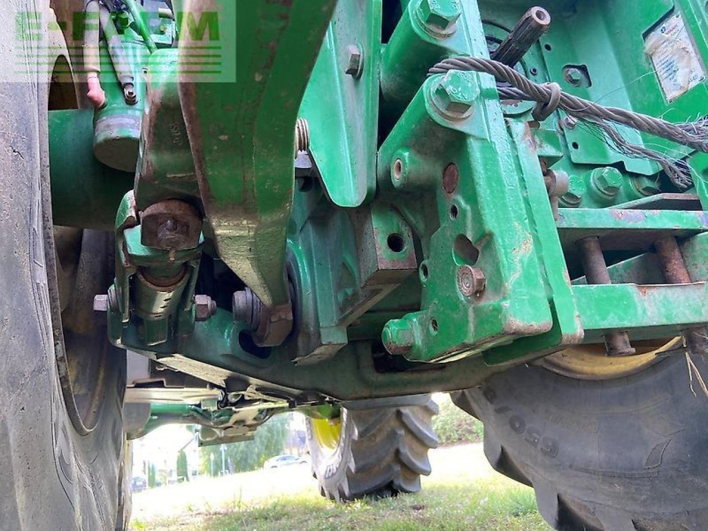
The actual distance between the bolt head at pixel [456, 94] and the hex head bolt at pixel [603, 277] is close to 0.304 m.
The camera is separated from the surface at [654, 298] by 1.104 m.
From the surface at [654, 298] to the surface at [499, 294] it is 0.220 m.
